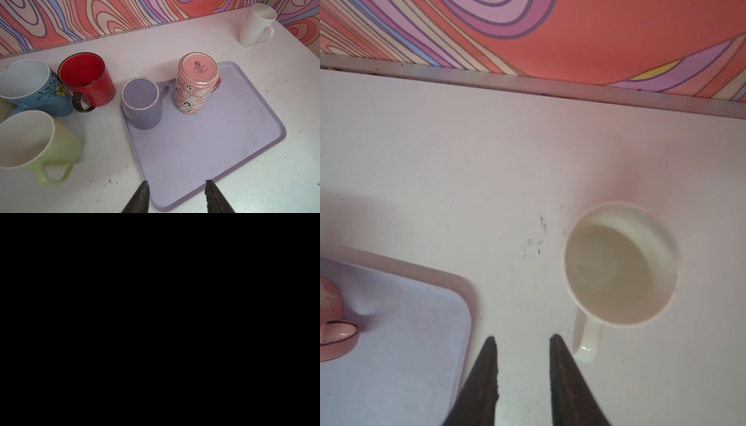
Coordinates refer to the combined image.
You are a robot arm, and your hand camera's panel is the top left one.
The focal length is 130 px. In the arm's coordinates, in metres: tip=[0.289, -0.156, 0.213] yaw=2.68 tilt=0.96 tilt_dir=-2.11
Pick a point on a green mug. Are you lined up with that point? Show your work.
Green mug: pixel (29, 145)
Spot straight below the gripper: (165, 189)
Gap right in the picture ≈ -0.244 m
Gap up in the picture ≈ 0.066 m
Picture right, in the arm's axes = (cos(yaw), sin(yaw)) = (cos(2.68), sin(2.68)) = (-0.895, 0.445)
Picture up, in the arm's axes = (-sin(yaw), cos(yaw)) = (-0.445, -0.895)
Move = gap right × picture right + gap up × picture up = -0.244 × (-0.895, 0.445) + 0.066 × (-0.445, -0.895) = (0.189, -0.168) m
Target = tip + move = (0.289, -0.156) + (0.189, -0.168) = (0.478, -0.324) m
Distance to move = √(0.189² + (-0.168)²) = 0.253 m
Lined up (within 0.02 m)? 0.253 ≥ 0.02, so no
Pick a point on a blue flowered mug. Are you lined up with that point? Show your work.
Blue flowered mug: pixel (29, 85)
Spot straight below the gripper: (165, 189)
Gap right in the picture ≈ -0.279 m
Gap up in the picture ≈ 0.174 m
Picture right, in the arm's axes = (cos(yaw), sin(yaw)) = (cos(2.68), sin(2.68)) = (-0.895, 0.445)
Picture up, in the arm's axes = (-sin(yaw), cos(yaw)) = (-0.445, -0.895)
Move = gap right × picture right + gap up × picture up = -0.279 × (-0.895, 0.445) + 0.174 × (-0.445, -0.895) = (0.172, -0.280) m
Target = tip + move = (0.289, -0.156) + (0.172, -0.280) = (0.461, -0.436) m
Distance to move = √(0.172² + (-0.280)²) = 0.329 m
Lined up (within 0.02 m)? 0.329 ≥ 0.02, so no
